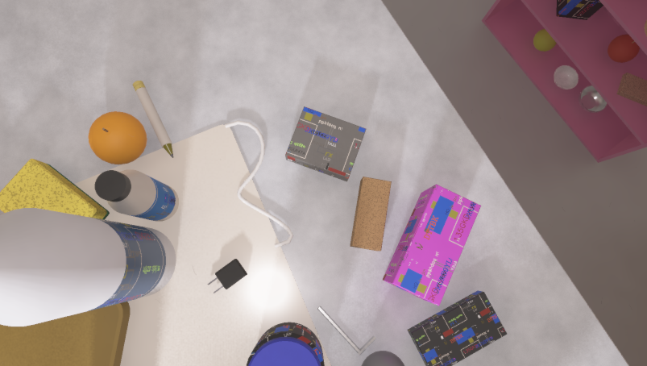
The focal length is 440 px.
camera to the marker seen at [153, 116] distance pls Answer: Roughly 581mm.
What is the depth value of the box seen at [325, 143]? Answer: Roughly 570mm.
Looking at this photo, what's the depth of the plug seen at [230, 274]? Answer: Roughly 549mm.
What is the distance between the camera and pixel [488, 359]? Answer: Roughly 559mm.
